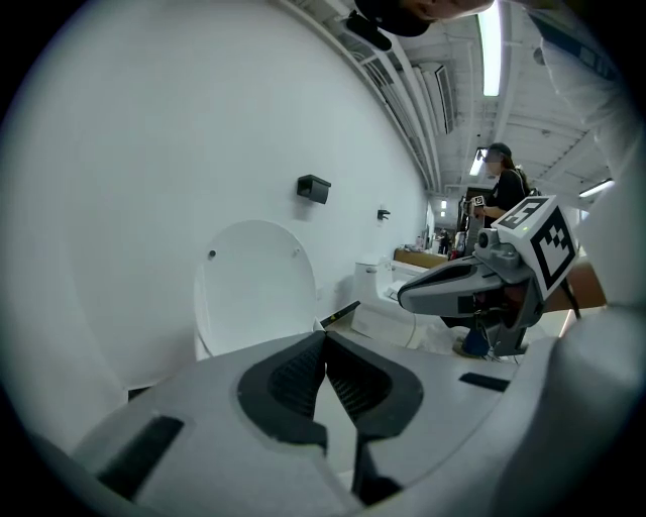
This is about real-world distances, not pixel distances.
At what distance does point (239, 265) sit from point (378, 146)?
1.81 metres

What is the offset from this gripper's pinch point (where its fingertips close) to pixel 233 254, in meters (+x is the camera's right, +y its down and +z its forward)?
(-0.240, -0.058, 0.264)

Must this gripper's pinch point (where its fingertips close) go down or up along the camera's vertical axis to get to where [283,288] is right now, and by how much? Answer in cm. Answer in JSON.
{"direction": "down", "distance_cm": 4.5}

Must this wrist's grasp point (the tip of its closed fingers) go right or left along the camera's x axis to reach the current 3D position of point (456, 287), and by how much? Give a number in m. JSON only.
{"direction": "right", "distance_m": 0.110}

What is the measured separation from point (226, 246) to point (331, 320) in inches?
46.56

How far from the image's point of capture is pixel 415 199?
114.31 inches

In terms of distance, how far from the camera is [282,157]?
0.70 m

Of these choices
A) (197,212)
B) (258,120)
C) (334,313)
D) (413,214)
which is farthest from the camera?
(413,214)

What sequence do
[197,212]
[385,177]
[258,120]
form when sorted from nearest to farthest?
[197,212], [258,120], [385,177]

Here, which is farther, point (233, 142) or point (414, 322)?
point (414, 322)

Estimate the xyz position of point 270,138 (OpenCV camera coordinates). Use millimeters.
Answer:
(-253, -590, 630)

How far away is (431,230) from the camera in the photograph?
4.54 m

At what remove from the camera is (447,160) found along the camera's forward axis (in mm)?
2575

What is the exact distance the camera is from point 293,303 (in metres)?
0.48

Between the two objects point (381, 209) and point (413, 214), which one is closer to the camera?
point (381, 209)

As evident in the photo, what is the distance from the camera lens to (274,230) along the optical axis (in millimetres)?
446

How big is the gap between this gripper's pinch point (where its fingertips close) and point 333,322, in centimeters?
136.4

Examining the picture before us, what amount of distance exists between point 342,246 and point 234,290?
0.96m

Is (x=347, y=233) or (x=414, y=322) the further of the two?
(x=347, y=233)

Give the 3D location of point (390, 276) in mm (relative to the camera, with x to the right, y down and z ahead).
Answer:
(604, 169, 1259)

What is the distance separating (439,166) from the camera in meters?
2.89

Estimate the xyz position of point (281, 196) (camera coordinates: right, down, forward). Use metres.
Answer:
(-0.207, -0.316, 0.754)

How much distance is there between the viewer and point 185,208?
45.7 centimetres

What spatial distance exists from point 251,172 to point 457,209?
5965 millimetres

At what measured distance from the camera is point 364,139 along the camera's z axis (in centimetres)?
120.6

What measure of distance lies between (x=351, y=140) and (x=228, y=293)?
1369 millimetres

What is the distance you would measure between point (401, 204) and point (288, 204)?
2.09 metres
